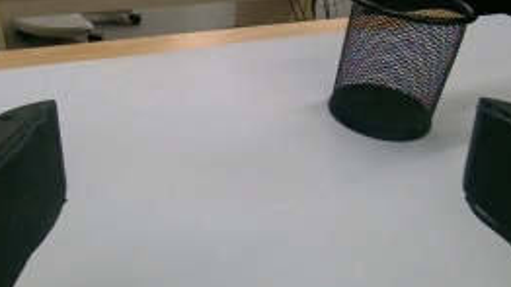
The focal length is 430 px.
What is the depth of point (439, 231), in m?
0.240
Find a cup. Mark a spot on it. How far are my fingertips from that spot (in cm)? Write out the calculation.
Where the fingertips would meet: pixel (255, 117), depth ≈ 11.4 cm
Cup: pixel (406, 22), depth ≈ 28.0 cm
Forward = object depth − fingertip depth = 28.0 − 11.4 = 16.6 cm
Right of the fingertips ≈ 11.5 cm
Down from the fingertips ≈ -5.2 cm
Total distance = √(forward² + right² + down²) = √(16.6² + 11.5² + (-5.2)²) = 20.9 cm
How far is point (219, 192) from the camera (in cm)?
25.9
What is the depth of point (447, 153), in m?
0.310
